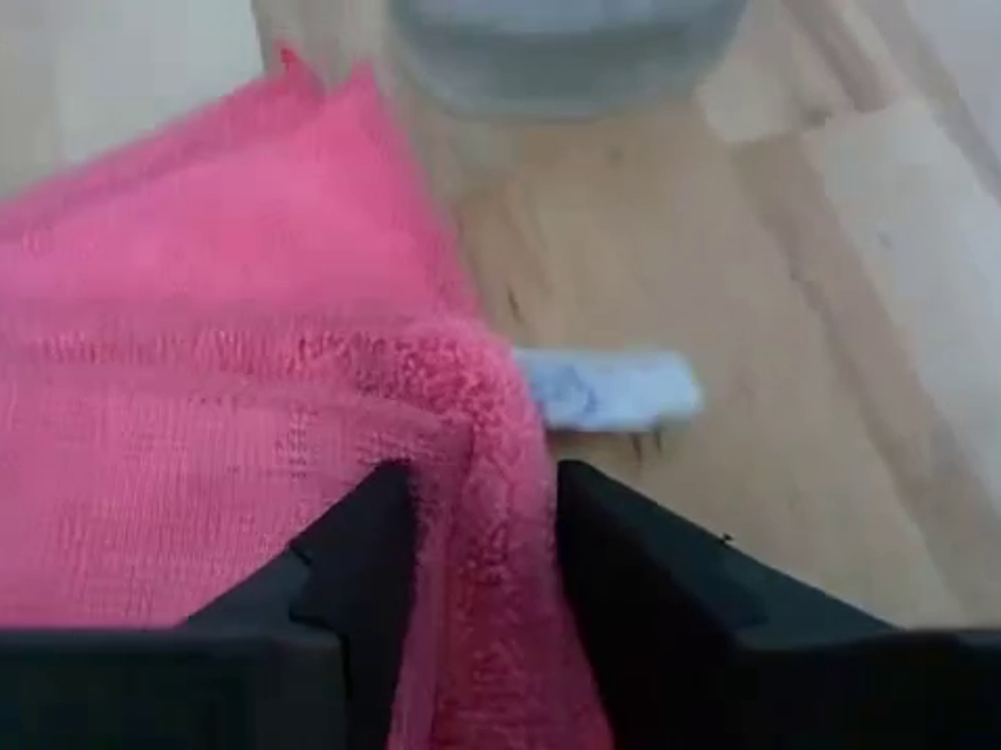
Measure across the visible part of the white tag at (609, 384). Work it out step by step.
Actual size ≈ 1.4 cm
Edges: (609, 353), (609, 430)
Size in pixels = 430 − 353 = 77 px
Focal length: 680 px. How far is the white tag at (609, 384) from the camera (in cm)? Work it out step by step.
Distance = focal length × actual size ÷ size in pixels = 680 × 1.4 ÷ 77 = 12.4 cm
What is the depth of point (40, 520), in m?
0.112
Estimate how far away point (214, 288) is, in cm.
12.8
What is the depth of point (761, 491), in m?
0.111
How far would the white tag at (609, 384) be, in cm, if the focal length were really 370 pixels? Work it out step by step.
Distance = focal length × actual size ÷ size in pixels = 370 × 1.4 ÷ 77 = 6.7 cm
